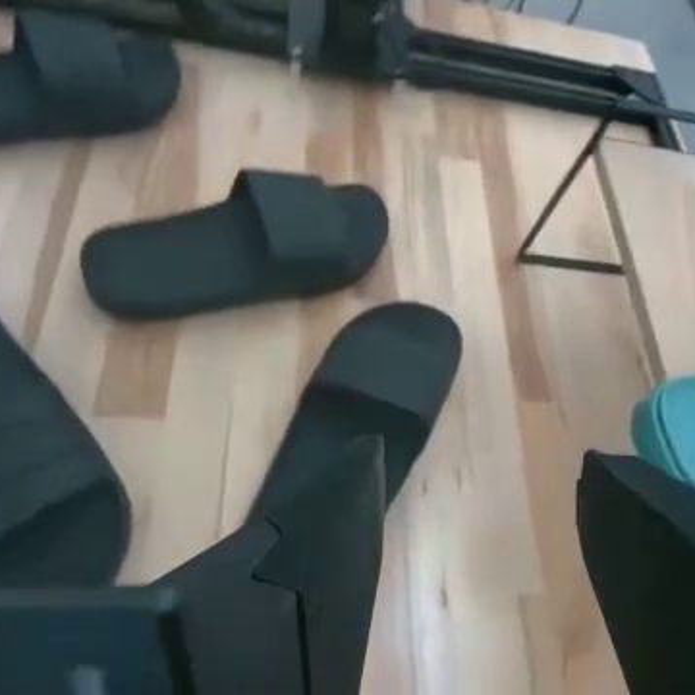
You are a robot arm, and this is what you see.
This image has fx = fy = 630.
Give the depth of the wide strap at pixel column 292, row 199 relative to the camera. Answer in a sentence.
The z-distance from the camera to the wide strap at pixel column 292, row 199 is 18.9 inches.
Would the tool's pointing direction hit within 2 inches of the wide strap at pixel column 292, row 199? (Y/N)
N
